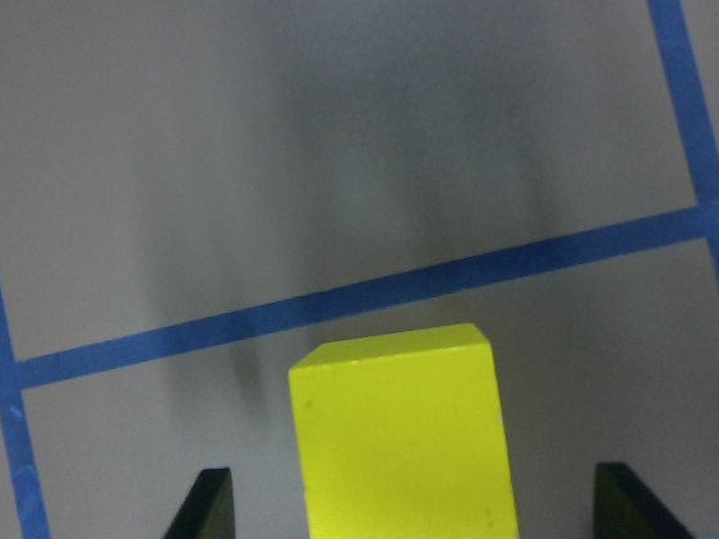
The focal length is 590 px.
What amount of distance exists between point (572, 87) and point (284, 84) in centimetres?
9.3

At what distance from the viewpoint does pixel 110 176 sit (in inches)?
7.91

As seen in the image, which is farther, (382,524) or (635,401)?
(635,401)

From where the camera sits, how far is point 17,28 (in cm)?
20.5

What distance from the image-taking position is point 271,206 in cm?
19.5

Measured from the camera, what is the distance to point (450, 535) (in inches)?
5.47

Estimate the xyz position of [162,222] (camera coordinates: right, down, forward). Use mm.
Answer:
(-66, -16, 199)

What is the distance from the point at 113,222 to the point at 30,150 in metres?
0.040

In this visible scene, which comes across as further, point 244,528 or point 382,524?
point 244,528

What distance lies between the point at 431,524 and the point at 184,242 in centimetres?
11.8

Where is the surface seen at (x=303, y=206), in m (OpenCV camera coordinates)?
(-0.018, -0.021, 0.194)

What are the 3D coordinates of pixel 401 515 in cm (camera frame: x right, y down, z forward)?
(1.0, 5.8, 14.0)

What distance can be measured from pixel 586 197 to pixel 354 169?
0.242 ft

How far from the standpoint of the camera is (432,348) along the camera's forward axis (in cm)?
14.4

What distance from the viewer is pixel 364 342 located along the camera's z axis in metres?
0.178

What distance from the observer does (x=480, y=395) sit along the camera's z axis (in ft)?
0.457

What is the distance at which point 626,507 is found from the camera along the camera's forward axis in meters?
0.126

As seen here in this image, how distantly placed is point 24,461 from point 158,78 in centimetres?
13.8

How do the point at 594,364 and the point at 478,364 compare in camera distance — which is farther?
the point at 594,364

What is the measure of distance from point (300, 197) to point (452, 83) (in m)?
0.061

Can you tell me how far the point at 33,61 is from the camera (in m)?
0.204
